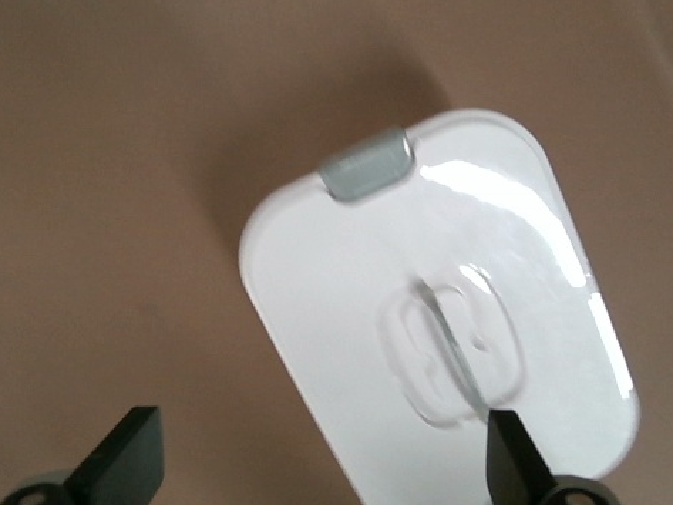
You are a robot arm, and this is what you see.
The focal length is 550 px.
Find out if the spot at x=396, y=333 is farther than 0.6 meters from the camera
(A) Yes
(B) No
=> B
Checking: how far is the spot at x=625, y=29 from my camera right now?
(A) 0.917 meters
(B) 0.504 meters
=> B
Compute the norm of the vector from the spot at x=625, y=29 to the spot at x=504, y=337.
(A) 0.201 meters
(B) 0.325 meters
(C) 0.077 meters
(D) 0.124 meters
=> B
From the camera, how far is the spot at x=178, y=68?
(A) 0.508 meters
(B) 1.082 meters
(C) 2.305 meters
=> A
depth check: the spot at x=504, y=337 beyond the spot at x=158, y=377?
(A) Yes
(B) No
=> B
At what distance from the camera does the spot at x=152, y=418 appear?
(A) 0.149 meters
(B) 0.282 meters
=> A
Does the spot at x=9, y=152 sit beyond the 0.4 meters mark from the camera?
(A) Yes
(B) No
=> A
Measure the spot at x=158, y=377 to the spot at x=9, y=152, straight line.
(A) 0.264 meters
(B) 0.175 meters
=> A
